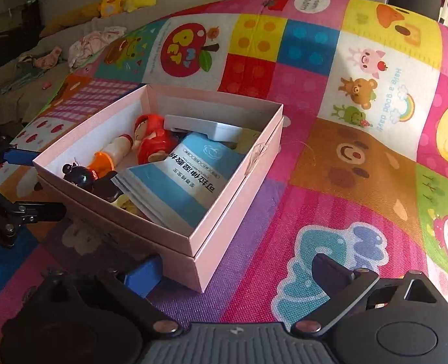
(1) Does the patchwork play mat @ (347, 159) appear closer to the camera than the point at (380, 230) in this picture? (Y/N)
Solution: N.
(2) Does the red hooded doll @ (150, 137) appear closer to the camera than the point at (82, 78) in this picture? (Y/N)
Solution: Y.
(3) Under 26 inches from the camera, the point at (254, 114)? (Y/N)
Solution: Y.
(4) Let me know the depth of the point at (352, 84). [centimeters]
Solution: Maybe 35.6 centimeters.
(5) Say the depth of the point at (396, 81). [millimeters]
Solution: The camera is 314 millimeters from the point at (396, 81).
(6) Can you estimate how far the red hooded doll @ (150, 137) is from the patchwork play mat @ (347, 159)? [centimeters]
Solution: Just about 23.8 centimeters.
